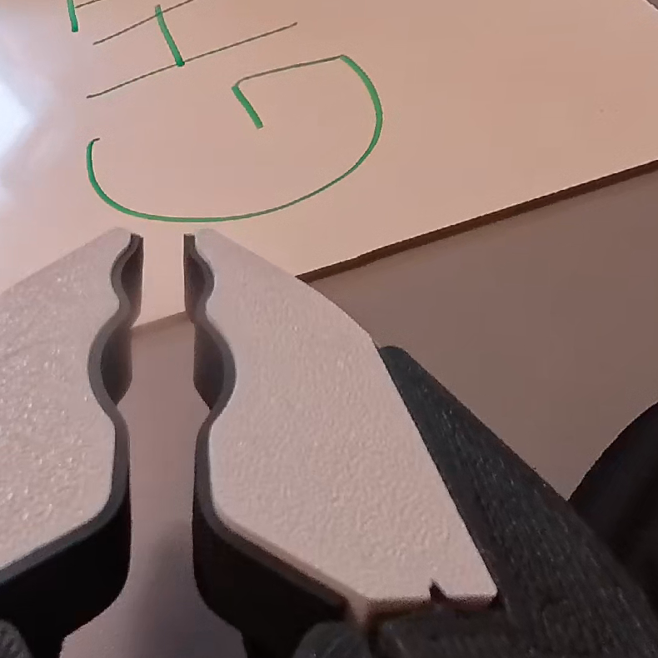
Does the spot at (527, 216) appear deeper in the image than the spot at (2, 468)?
Yes.
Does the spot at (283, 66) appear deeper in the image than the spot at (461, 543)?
Yes.
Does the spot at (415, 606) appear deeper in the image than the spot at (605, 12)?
No.
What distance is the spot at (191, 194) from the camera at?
Approximately 20.9 cm.
